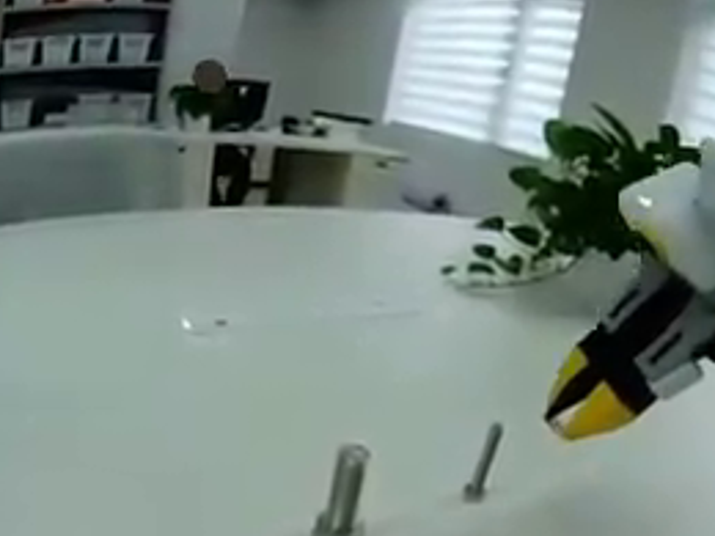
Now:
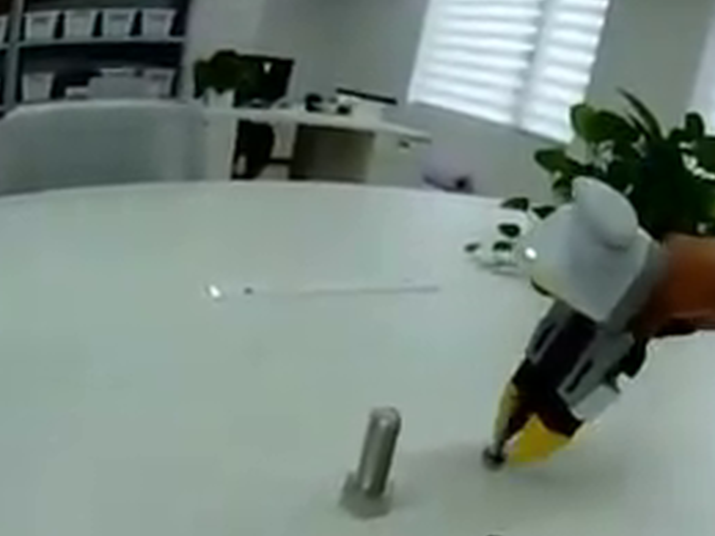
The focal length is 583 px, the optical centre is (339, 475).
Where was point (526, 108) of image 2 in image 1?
[502, 125]
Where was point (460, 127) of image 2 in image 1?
[437, 146]
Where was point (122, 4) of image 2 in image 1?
[99, 29]
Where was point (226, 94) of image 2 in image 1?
[203, 119]
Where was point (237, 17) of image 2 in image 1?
[213, 41]
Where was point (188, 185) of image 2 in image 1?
[165, 213]
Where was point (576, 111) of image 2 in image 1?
[549, 127]
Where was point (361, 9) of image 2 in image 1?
[337, 30]
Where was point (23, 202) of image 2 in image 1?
[1, 232]
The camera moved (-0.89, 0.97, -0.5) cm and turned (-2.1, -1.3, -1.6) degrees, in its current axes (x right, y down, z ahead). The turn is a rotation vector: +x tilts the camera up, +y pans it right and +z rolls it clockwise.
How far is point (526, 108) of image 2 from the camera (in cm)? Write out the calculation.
In image 1: (502, 125)
Lens distortion: too large to triangulate
Depth ≈ 279.6 cm
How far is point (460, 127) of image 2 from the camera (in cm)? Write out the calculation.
In image 1: (437, 146)
Lens distortion: too large to triangulate
Depth ≈ 326.5 cm
